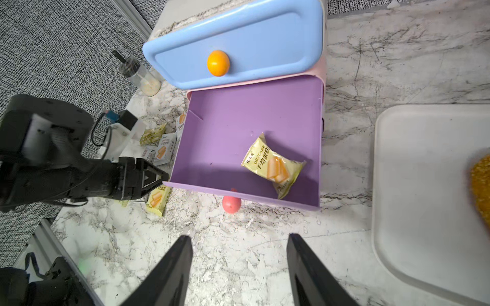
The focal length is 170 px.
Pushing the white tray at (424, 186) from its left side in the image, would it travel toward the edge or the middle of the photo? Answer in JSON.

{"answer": "the edge"}

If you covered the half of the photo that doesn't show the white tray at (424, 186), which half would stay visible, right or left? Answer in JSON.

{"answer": "right"}

